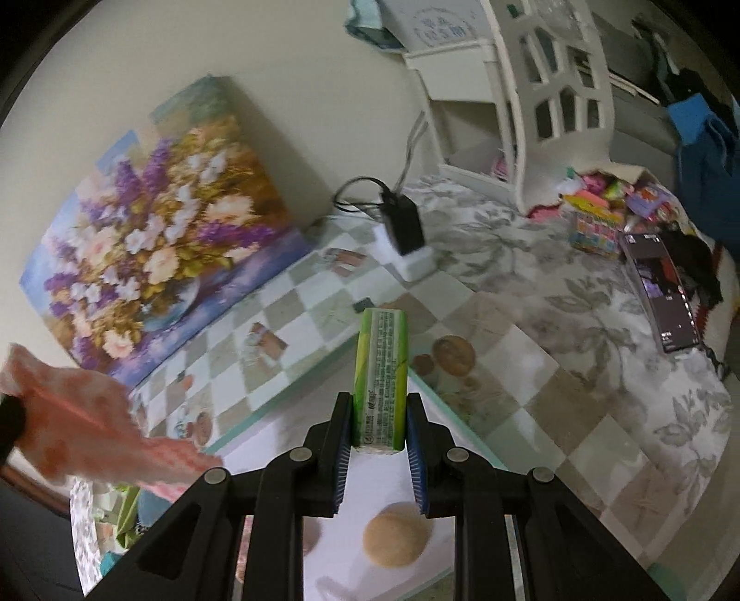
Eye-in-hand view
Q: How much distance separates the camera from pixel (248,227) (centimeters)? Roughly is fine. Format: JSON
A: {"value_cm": 42}
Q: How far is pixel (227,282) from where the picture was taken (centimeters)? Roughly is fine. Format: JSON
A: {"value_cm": 45}
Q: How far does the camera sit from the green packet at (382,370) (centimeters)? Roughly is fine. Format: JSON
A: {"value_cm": 12}
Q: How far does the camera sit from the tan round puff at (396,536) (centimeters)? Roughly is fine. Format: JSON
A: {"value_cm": 18}
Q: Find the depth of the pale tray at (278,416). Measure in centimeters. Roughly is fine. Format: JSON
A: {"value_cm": 29}
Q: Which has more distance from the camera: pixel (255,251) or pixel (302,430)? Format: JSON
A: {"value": "pixel (255,251)"}
